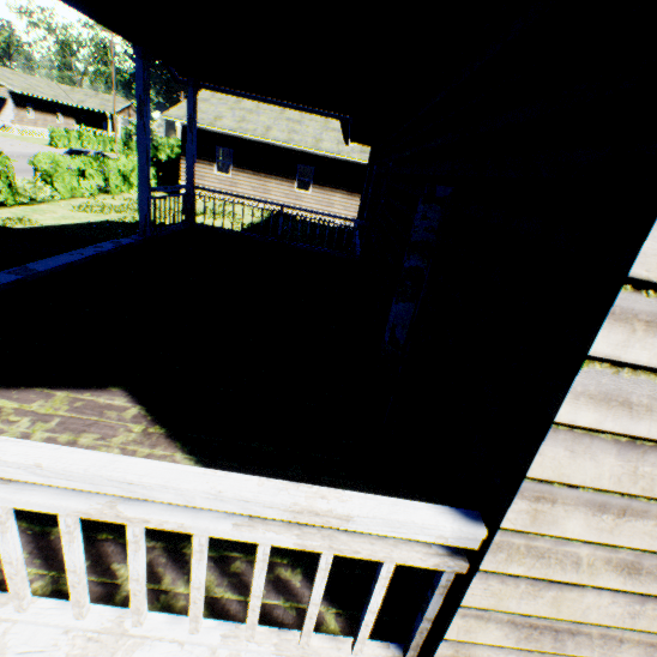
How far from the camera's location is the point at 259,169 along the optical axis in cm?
2447

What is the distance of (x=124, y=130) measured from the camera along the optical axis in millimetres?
77785

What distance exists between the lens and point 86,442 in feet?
9.70

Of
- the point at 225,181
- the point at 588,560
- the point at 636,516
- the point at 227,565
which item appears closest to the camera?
the point at 636,516

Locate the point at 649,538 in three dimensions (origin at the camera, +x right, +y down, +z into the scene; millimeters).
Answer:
(1188, 778, 1324)

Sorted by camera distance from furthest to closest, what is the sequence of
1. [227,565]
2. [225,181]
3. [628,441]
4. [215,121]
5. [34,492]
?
[225,181] → [215,121] → [227,565] → [34,492] → [628,441]

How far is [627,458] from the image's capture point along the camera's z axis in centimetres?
120

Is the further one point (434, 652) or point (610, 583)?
point (434, 652)

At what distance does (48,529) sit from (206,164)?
2560cm

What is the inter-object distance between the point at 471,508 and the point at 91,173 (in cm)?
2333

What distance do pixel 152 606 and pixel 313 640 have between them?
86 cm

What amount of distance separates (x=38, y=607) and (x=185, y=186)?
10.0 metres

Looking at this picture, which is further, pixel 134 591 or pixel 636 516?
pixel 134 591

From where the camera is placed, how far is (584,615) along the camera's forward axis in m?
1.50

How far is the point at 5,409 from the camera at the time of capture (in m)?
3.15

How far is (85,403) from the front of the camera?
11.1 feet

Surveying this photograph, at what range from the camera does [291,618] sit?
6.62 feet

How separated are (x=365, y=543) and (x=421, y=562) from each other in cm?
24

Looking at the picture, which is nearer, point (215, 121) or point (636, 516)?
point (636, 516)

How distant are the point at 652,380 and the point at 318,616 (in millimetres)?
2000

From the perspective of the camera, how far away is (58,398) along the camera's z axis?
338 centimetres

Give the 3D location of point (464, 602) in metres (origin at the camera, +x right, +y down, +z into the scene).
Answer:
(0.56, 1.13, 1.50)

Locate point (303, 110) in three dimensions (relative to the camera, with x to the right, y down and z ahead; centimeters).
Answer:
(-59, -560, 1025)
